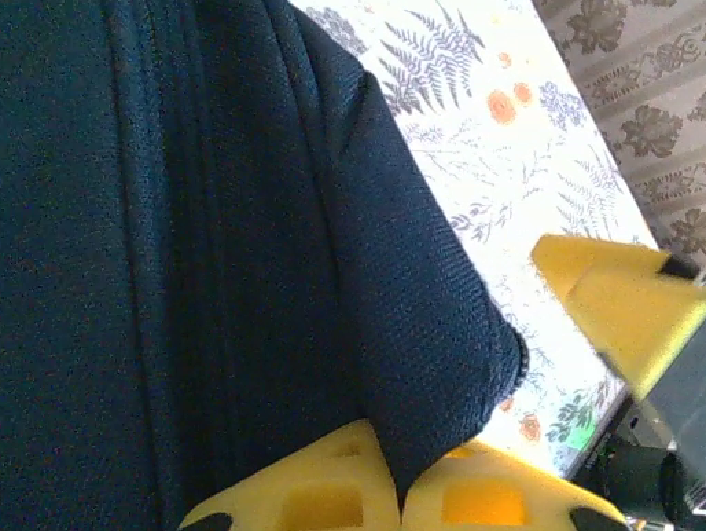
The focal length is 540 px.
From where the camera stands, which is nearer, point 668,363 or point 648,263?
point 668,363

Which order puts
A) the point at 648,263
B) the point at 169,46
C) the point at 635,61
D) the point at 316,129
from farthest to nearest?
the point at 635,61 → the point at 648,263 → the point at 169,46 → the point at 316,129

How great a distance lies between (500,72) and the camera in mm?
519

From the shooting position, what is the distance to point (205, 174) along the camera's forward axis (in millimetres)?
114

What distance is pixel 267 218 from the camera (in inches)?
4.25

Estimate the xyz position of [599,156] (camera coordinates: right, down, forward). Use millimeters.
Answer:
(277, -123, 578)

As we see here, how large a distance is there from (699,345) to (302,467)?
128mm

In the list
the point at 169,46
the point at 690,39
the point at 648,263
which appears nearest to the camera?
the point at 169,46

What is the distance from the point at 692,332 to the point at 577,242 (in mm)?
100

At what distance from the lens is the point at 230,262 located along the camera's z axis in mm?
111

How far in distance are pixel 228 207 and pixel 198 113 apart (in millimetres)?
23

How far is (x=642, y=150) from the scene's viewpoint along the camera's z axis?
2.050 feet

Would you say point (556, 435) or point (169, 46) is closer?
point (169, 46)

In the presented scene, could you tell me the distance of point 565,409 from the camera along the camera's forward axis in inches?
18.92

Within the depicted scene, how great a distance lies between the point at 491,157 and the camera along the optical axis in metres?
0.491

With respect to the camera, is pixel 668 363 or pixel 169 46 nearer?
pixel 169 46

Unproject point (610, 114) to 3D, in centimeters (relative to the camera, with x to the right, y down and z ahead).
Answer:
(31.7, -18.5, 63.1)

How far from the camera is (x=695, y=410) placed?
5.89 inches

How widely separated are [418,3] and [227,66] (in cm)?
42.3

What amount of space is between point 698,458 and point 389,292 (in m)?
0.132

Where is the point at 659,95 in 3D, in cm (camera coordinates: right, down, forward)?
(34.9, -19.3, 57.8)

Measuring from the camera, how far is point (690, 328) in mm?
146

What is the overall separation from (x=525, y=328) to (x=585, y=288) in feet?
1.052
